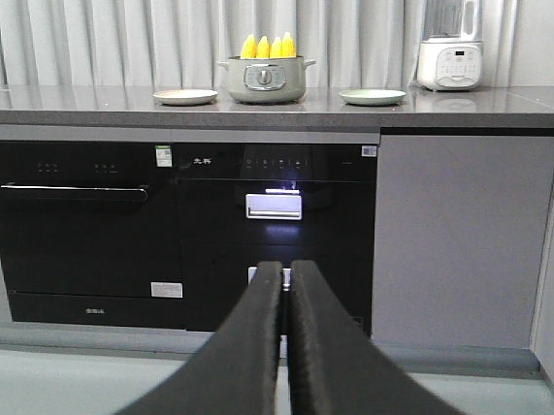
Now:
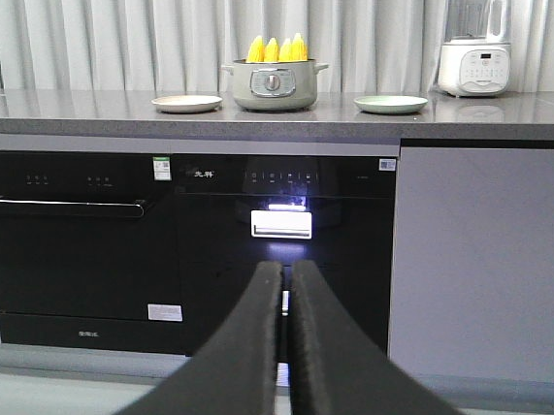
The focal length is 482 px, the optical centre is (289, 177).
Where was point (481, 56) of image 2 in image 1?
[455, 53]
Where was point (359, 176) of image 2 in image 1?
[344, 162]
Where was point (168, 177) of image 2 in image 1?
[169, 164]
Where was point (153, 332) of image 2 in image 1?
[156, 308]
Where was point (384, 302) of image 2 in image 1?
[368, 277]
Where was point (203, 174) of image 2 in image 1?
[201, 160]
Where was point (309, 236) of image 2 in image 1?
[299, 217]
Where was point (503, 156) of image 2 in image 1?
[472, 142]
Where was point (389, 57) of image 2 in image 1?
[372, 54]
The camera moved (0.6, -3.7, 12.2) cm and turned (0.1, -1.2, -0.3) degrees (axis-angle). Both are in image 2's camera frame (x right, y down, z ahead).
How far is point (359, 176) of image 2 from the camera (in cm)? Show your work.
In image 1: (344, 162)
Lens distortion: small
With the camera's turn undone = (344, 162) rotated by (-0.1, 1.2, 0.3) degrees = (354, 163)
Shift in y = 163 - 176 = -13 px
Pixels from centre = 163 - 177 = -14 px
Depth = (focal length · move down - pixels from centre · move ahead) / shift = (482 · (-3.7) - (-14) · 12.2) / (-13) = (-1783.4 - (-170.8)) / (-13) = -1612.6 / (-13) = 124.0 cm
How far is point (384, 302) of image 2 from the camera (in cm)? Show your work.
In image 1: (368, 277)
Lens distortion: small
With the camera's turn undone = (368, 277) rotated by (-0.1, 1.2, 0.3) degrees = (378, 279)
Shift in y = 279 - 302 = -23 px
Pixels from centre = 279 - 177 = 102 px
Depth = (focal length · move down - pixels from centre · move ahead) / shift = (482 · (-3.7) - 102 · 12.2) / (-23) = (-1783.4 - 1244.4) / (-23) = -3027.8 / (-23) = 131.6 cm
